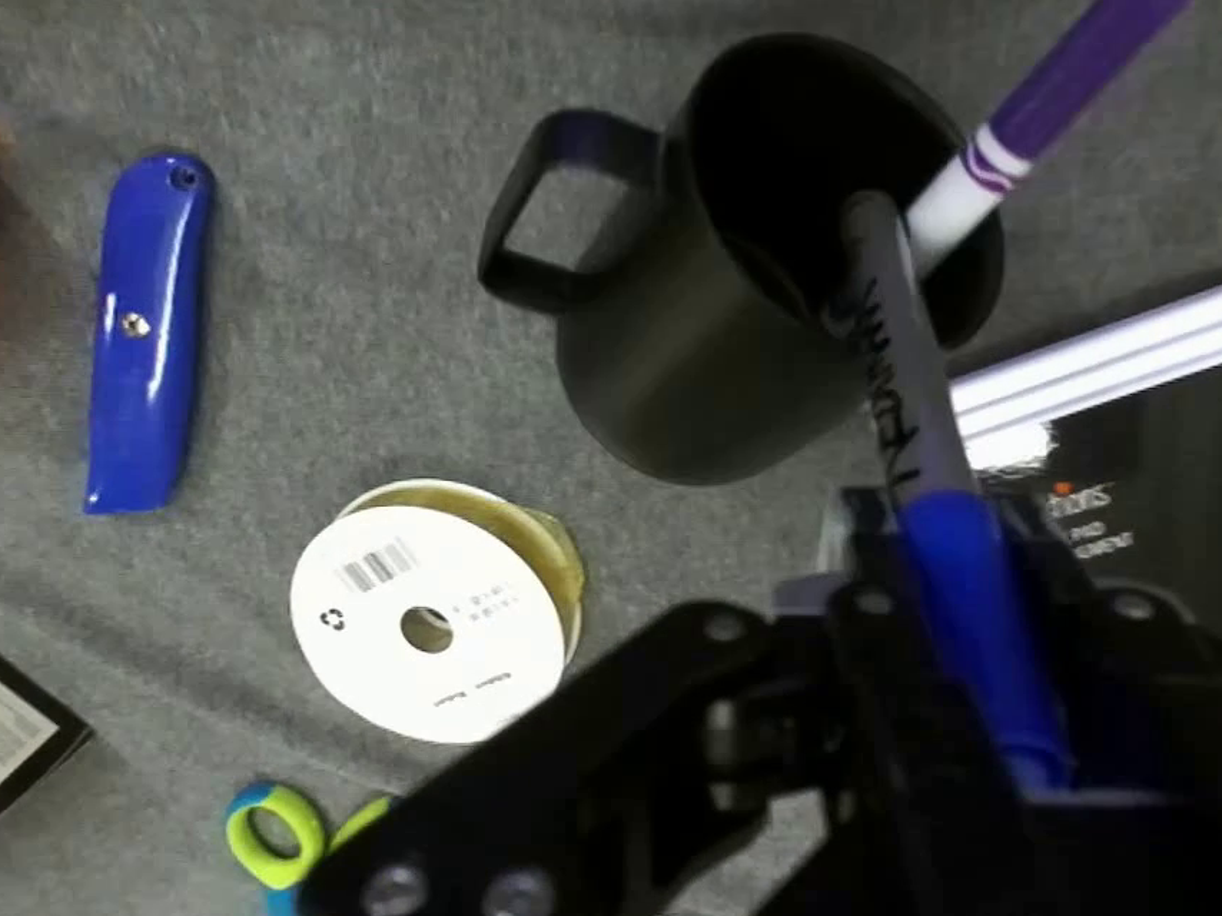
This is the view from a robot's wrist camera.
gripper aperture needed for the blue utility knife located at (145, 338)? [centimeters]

3.3cm

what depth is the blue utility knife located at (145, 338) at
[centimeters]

34.6cm

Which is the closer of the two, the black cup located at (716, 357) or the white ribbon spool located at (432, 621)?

the black cup

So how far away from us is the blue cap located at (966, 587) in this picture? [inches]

5.6in

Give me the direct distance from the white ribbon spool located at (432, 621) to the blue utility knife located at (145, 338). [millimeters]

137mm

